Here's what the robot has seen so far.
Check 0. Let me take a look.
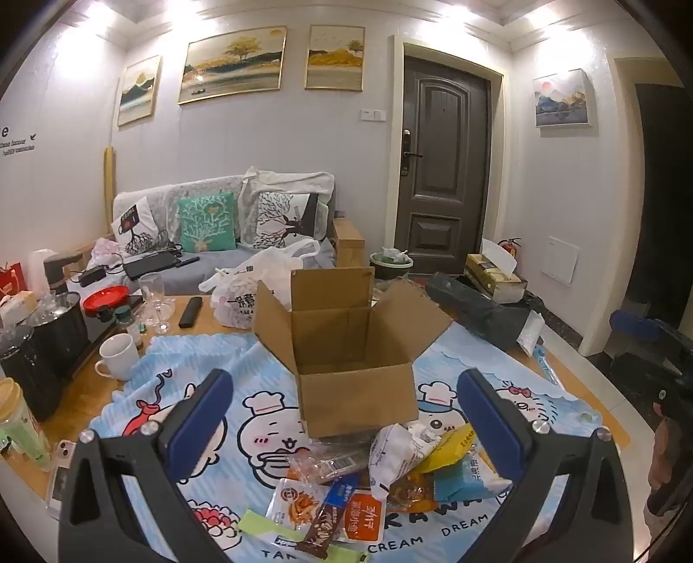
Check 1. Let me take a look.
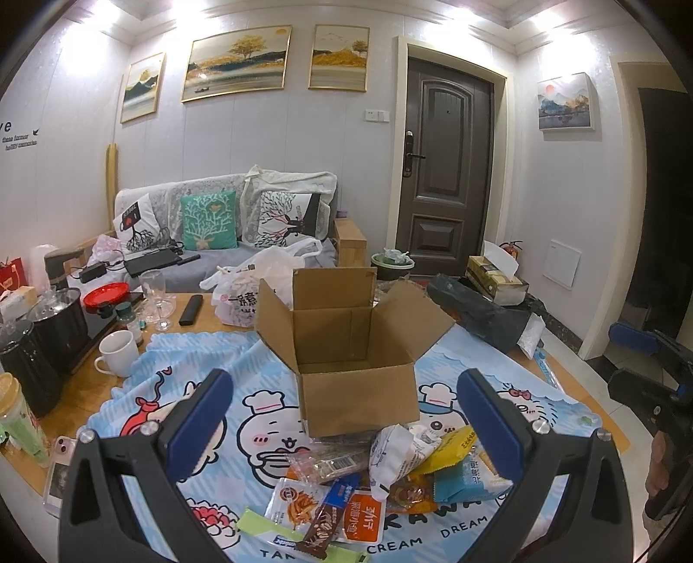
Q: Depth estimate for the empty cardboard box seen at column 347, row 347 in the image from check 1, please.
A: ~46.1 centimetres
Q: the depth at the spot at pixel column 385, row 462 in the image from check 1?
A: ~23.7 centimetres
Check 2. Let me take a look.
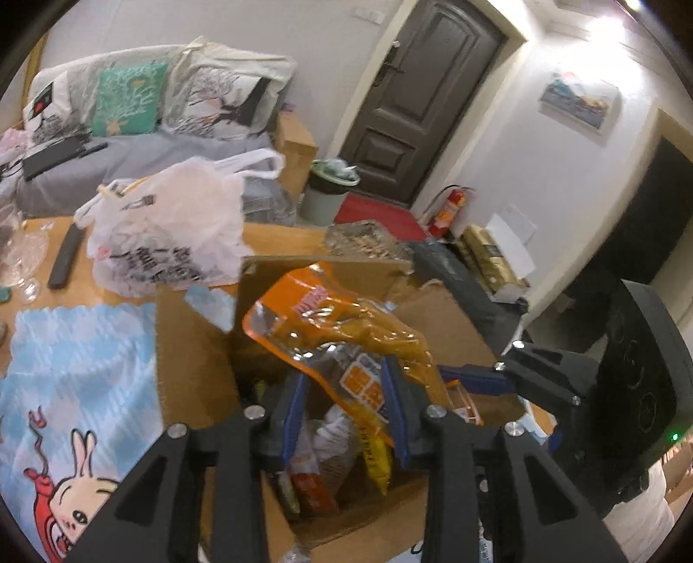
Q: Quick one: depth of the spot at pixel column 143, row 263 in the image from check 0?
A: ~125.4 centimetres
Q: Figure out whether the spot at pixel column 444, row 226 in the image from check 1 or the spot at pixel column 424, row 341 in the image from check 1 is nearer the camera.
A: the spot at pixel column 424, row 341 in the image from check 1
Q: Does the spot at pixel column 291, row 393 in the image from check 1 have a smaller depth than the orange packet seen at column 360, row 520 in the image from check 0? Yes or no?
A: no
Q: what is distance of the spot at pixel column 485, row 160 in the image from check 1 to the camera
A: ~193.0 centimetres
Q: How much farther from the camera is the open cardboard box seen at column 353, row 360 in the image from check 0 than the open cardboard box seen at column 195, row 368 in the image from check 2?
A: 35.8 centimetres
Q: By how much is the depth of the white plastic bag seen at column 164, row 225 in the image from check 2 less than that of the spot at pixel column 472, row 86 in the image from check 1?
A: 142.5 centimetres
